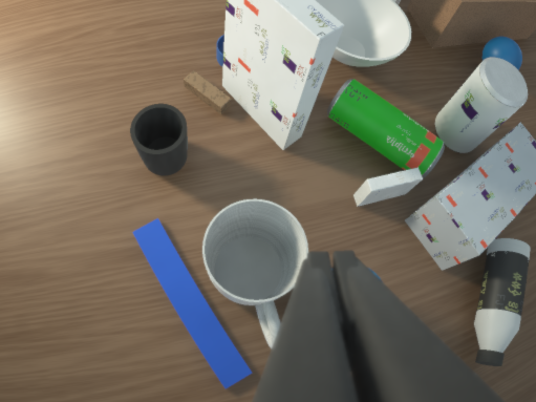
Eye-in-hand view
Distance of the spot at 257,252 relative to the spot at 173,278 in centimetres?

8.7

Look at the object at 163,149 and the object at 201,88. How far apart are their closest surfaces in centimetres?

5.3

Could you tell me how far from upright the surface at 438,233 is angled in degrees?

0

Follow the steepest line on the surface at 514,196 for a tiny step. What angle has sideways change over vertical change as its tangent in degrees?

90

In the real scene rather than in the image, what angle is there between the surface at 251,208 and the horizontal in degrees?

89

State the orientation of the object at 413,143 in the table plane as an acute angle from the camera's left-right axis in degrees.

36

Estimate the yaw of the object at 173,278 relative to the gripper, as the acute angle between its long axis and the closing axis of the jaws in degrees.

57

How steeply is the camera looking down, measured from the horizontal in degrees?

70

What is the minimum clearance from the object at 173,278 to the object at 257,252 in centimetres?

1.7

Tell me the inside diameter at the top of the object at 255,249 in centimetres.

7.9

